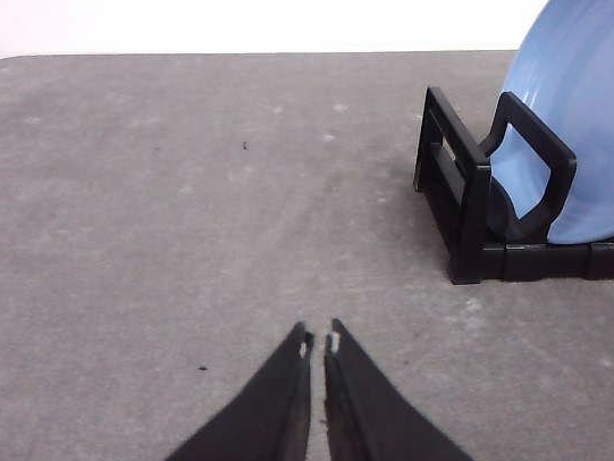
- What is the distance between the camera and point [493, 417]?
- 23.4 centimetres
- If I drew a straight line from point [142, 245] to point [493, 417], how long would it be?
- 23.1 centimetres
- What is the distance between the camera and point [142, 245]?
- 34.1 centimetres
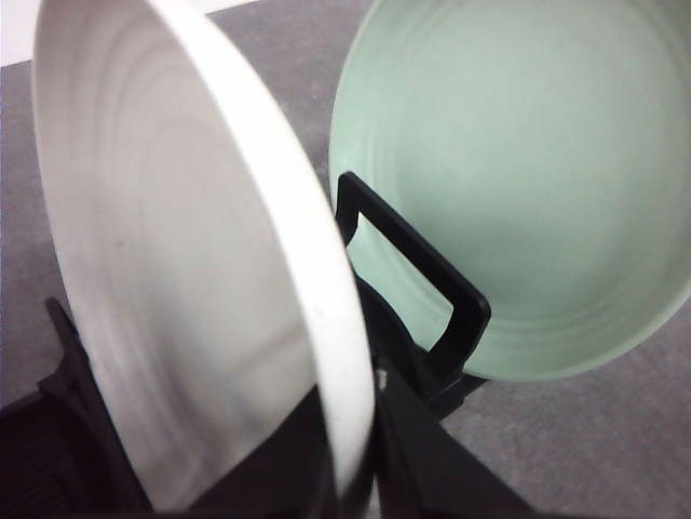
- What is the distance between the camera and point [104, 380]?
- 21.4 centimetres
- If I drew a straight line from point [104, 380] to point [490, 399], how long would it be?
- 19.0 centimetres
- What is the distance between the camera and point [559, 245]?
- 22.5 centimetres
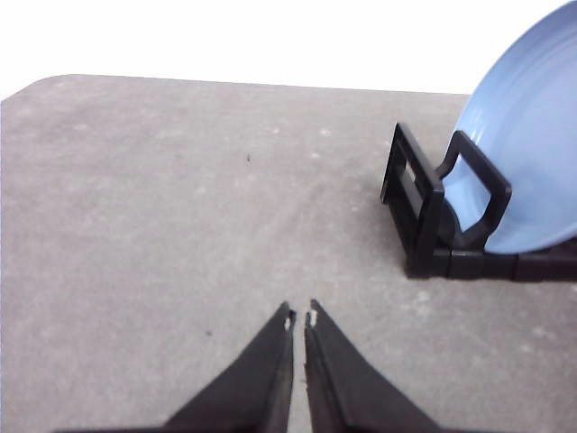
- What is the distance between the camera and point [77, 138]?
- 47.8 centimetres
- If I drew a straight line from point [352, 246] to point [518, 281], how long would it be?
- 12.9 centimetres
- What is the distance between the camera and point [518, 281]?
- 31.4 centimetres
